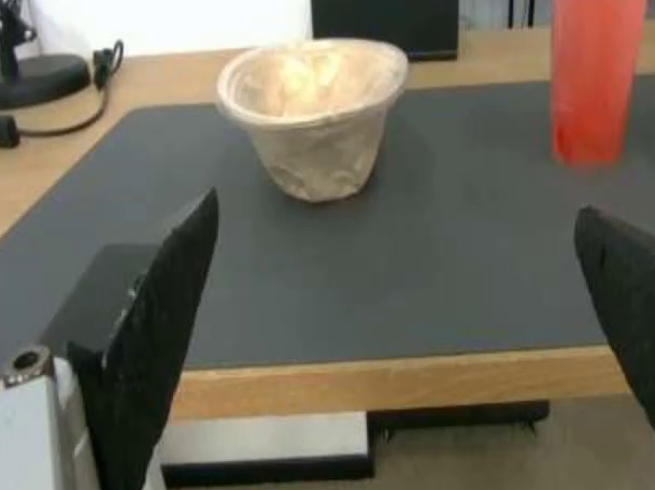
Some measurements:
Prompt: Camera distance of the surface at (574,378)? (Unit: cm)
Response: Roughly 27 cm from the viewpoint.

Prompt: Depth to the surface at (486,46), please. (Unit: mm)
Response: 744 mm or so.

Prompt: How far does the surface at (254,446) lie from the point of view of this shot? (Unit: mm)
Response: 1259 mm or so.

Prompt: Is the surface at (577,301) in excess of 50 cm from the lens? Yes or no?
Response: no

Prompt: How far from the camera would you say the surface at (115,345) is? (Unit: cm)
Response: Its depth is about 9 cm.

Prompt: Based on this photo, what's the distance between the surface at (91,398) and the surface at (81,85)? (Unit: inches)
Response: Just about 29 in.

